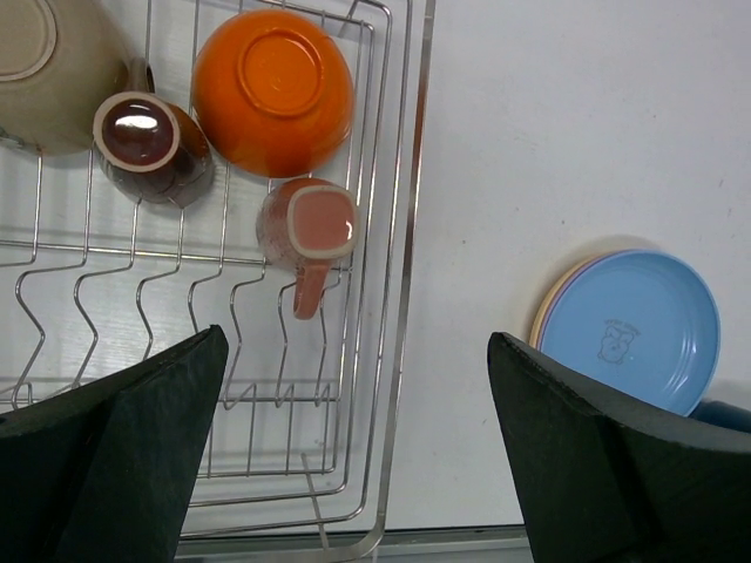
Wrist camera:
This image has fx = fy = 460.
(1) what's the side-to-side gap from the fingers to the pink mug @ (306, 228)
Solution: 1.3 inches left.
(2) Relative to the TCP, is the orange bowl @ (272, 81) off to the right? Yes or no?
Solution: No.
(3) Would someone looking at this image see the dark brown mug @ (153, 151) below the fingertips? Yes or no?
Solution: No.
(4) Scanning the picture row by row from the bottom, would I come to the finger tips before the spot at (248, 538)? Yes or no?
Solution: No.
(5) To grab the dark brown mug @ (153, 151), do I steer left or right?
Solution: Left.
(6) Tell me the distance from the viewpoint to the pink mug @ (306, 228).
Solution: 10.4 inches.
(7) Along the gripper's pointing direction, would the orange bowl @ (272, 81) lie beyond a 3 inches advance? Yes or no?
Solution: Yes.
